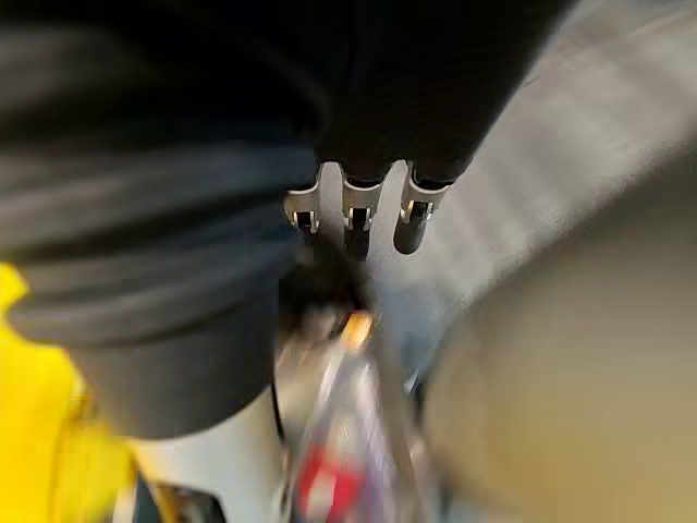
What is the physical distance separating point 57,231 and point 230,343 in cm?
3.0

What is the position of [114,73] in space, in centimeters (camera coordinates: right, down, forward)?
(-2.6, -2.3, 3.7)

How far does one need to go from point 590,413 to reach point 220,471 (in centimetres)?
20.4

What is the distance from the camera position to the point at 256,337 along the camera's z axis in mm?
65

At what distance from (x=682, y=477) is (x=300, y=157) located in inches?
8.72

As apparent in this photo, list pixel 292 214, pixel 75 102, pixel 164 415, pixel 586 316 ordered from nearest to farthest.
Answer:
pixel 75 102
pixel 164 415
pixel 292 214
pixel 586 316

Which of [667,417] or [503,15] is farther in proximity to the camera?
[667,417]

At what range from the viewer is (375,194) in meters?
0.14

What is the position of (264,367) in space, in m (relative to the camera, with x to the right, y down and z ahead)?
(-0.016, 0.019, 0.069)

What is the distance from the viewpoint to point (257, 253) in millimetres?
58

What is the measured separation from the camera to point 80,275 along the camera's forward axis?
0.156ft

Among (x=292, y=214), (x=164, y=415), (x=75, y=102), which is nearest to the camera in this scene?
(x=75, y=102)

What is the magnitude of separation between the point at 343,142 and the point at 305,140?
0.01m

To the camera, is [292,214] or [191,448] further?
[292,214]

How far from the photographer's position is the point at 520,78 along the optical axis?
0.06 meters

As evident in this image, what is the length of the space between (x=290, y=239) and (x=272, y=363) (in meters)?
0.03

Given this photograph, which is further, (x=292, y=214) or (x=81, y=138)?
(x=292, y=214)

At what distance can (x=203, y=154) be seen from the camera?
46mm

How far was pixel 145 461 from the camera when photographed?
0.06 meters

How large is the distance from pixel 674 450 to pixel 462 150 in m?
0.19

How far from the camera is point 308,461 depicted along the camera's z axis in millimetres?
323

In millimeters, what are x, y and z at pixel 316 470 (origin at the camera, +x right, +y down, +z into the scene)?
(-22, 185, 314)

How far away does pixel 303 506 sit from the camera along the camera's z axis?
12.65 inches
